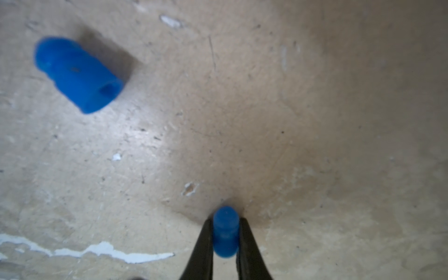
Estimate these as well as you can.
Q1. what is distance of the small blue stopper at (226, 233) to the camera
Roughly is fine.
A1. Somewhere near 8cm.

